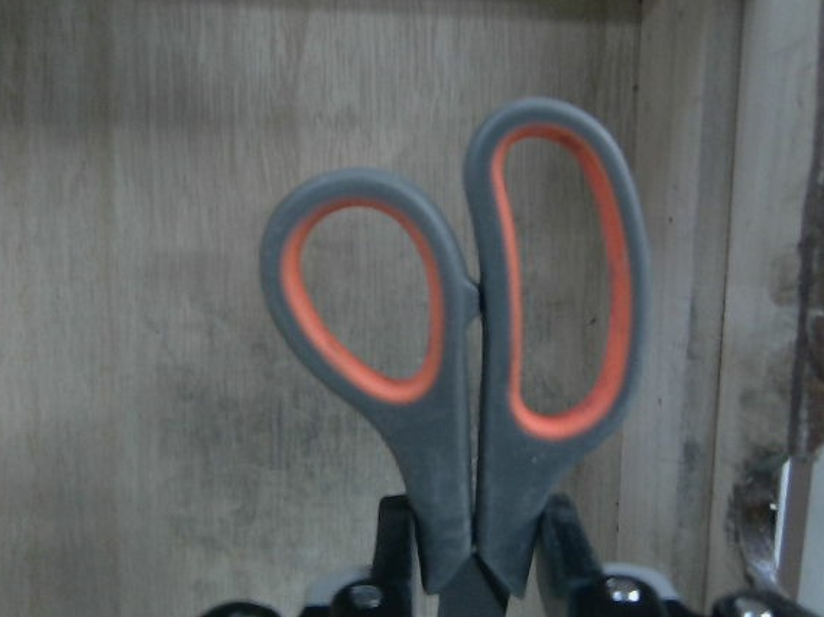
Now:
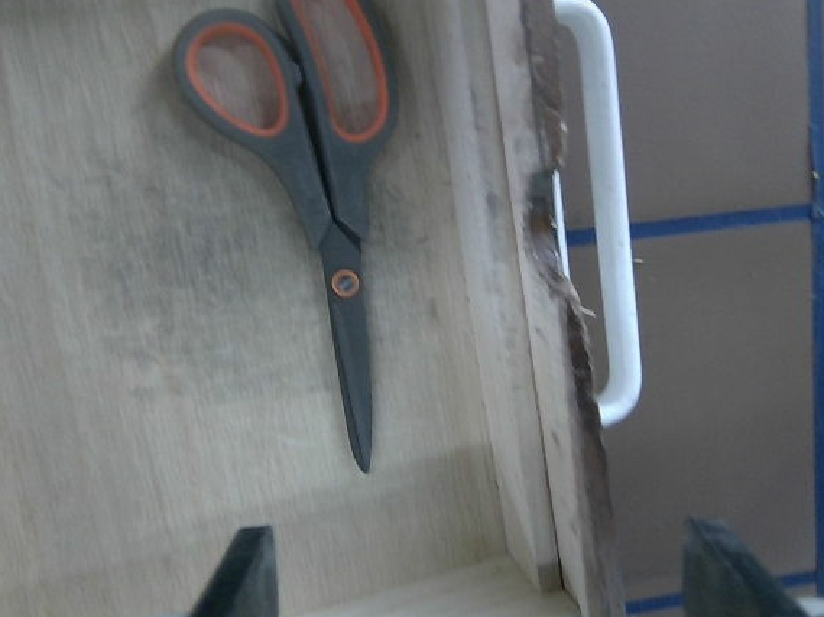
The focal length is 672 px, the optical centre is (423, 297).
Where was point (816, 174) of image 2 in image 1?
out of view
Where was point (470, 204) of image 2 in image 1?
[655, 433]
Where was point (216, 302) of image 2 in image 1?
[311, 491]
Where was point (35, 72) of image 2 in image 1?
[148, 189]
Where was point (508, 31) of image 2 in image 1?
[770, 249]
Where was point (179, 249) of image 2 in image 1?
[280, 422]
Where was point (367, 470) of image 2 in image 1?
out of view
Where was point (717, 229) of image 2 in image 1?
out of view
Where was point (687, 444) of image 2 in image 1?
out of view
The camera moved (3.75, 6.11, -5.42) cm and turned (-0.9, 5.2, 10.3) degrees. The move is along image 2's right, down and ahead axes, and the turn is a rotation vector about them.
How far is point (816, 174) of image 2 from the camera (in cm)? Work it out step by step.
Same point in image 1: out of view, so can't triangulate
Depth by eye ≈ 39.5 cm
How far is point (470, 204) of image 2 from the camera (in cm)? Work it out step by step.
Same point in image 1: (655, 433)
Lens distortion: small
Corrected for the turn = (655, 433) rotated by (0.9, -5.2, -10.3) degrees = (607, 382)
Shift in y = 382 - 204 = 178 px
Pixels from centre = 382 - 297 = 85 px
Depth = (focal length * move down - pixels from centre * move ahead) / shift = (672 * 6.11 - 85 * (-5.42)) / 178 = (4105.92 - (-460.7)) / 178 = 4566.62 / 178 = 25.7 cm
